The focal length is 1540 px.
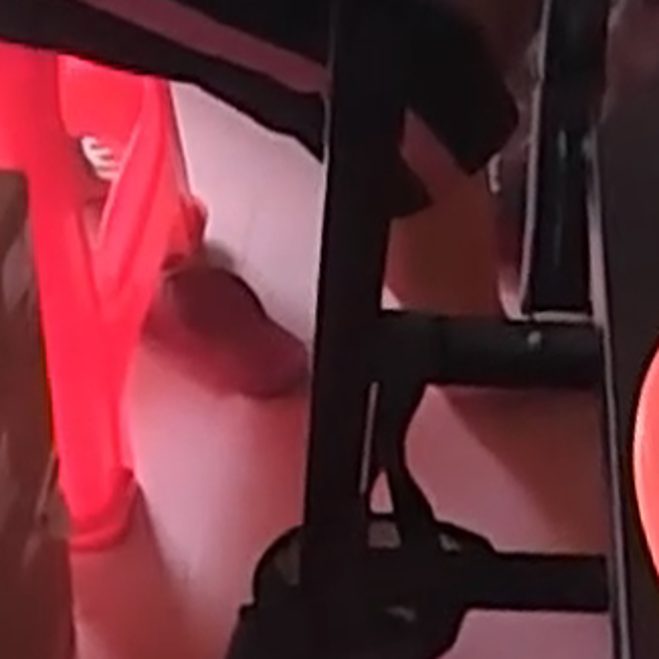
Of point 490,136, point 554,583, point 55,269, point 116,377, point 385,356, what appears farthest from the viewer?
point 116,377

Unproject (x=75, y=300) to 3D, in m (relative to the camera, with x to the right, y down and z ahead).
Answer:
(-0.200, -0.024, 1.224)

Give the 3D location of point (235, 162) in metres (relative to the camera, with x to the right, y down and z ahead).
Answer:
(-0.091, -0.162, 1.492)

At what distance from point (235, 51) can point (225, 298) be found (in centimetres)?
54.2

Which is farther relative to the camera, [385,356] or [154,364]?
[154,364]

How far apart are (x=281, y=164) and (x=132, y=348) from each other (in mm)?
253

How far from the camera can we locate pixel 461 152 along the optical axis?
1039mm

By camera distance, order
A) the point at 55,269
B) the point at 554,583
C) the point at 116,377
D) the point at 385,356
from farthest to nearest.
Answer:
1. the point at 116,377
2. the point at 55,269
3. the point at 554,583
4. the point at 385,356

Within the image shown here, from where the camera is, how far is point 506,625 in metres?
1.118

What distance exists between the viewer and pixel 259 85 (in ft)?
3.362

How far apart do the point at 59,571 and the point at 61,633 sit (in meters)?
0.052

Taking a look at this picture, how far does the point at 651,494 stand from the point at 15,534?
2.189 ft

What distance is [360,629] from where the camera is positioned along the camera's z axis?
91.9cm

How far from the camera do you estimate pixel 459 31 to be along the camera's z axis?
90.2 cm

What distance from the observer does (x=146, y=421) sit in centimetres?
139.5

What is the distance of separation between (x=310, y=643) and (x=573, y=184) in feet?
1.134

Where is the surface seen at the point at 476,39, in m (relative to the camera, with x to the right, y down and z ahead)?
(0.088, -0.174, 0.912)

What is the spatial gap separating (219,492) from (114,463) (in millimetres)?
130

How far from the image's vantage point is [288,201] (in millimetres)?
1525

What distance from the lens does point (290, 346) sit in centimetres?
145.9

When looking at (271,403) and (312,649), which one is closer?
(312,649)

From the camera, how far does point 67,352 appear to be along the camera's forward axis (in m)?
1.207
